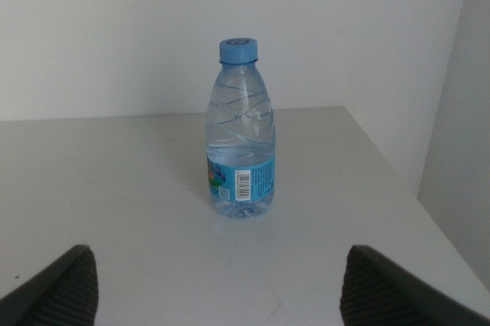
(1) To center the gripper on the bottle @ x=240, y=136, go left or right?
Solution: right
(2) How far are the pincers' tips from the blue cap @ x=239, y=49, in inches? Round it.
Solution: roughly 9 in
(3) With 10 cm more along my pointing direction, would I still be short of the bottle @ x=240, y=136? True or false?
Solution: true
